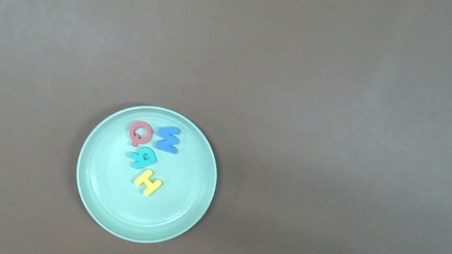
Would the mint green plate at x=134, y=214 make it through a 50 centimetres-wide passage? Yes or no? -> yes
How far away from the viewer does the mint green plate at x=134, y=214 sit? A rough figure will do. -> 0.60 metres
